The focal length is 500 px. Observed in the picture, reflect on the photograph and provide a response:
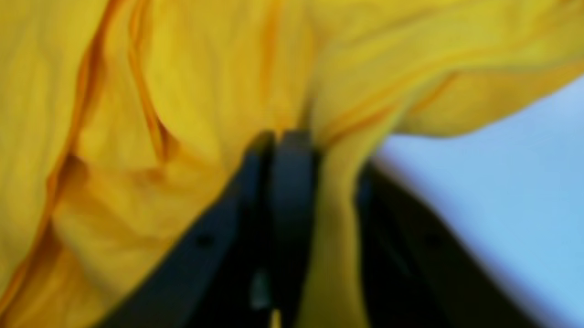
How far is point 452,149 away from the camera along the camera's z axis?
0.125m

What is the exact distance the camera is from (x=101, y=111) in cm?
16.6

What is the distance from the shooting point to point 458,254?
0.079 metres

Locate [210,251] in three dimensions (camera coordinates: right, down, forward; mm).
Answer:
(-13, 14, 82)

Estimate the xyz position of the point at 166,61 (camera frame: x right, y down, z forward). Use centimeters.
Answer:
(-3.7, -3.0, 15.4)

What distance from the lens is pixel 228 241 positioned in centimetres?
8.4

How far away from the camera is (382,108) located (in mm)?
114

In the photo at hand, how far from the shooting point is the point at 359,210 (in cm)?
9.6

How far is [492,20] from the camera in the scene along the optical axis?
0.115 m

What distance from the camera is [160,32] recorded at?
15.7 centimetres

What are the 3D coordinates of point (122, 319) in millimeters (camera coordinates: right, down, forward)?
(-23, 21, 68)

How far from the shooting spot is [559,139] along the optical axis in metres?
0.118
